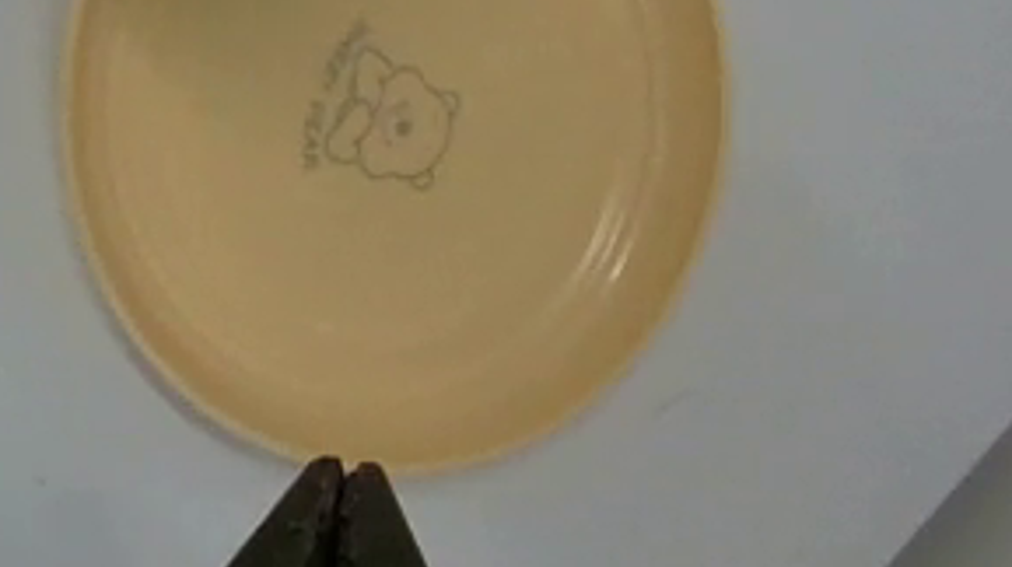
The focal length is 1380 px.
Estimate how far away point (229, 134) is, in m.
0.375
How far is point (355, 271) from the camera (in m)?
0.396
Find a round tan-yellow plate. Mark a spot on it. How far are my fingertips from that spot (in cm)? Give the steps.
Where the fingertips would meet: at (344, 489), depth: about 14.9 cm
Round tan-yellow plate: at (393, 78), depth: about 39.2 cm
Forward = object depth - fingertip depth = 39.2 - 14.9 = 24.3 cm
Right of the fingertips: about 0.4 cm
Down from the fingertips: about -8.5 cm
Distance = sqrt(forward^2 + right^2 + down^2) = sqrt(24.3^2 + 0.4^2 + (-8.5)^2) = 25.7 cm
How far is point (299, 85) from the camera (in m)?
0.381
